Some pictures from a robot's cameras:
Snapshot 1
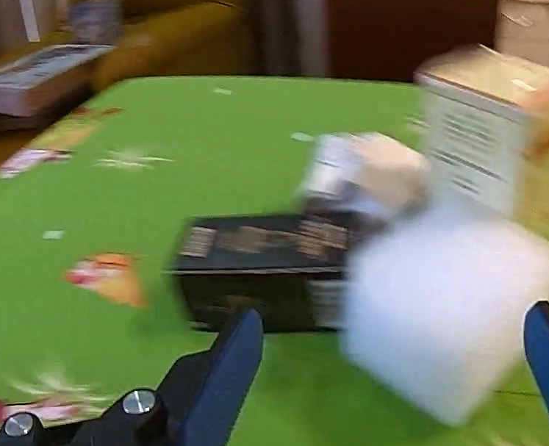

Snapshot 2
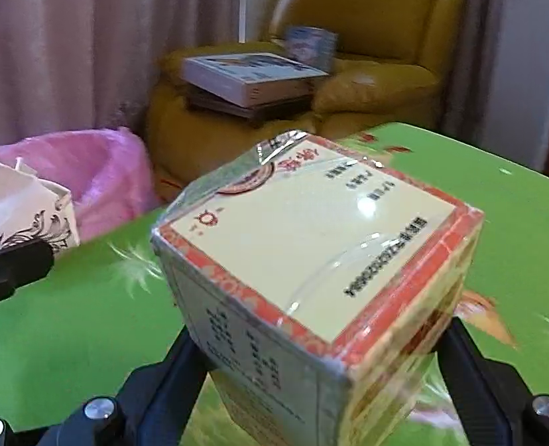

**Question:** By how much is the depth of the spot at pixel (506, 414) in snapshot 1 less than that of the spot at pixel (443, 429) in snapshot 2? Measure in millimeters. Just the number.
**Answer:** 34

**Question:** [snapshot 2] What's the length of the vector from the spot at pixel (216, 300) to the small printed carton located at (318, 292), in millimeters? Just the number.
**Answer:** 19

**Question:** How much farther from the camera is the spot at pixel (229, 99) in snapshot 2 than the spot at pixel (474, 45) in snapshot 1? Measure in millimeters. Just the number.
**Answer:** 524

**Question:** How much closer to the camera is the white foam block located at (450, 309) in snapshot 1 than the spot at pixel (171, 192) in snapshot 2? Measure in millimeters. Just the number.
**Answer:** 1193

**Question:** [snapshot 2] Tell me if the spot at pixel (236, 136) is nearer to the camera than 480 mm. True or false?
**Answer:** False

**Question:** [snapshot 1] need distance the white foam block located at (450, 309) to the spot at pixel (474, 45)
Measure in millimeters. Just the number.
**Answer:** 600

